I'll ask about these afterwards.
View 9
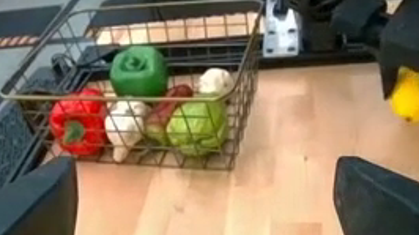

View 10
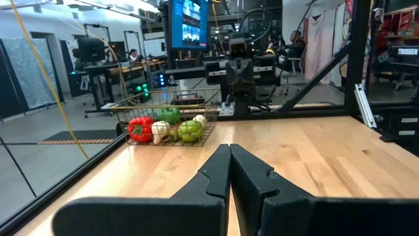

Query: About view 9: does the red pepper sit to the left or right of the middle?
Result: left
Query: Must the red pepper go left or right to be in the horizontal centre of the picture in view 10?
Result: right
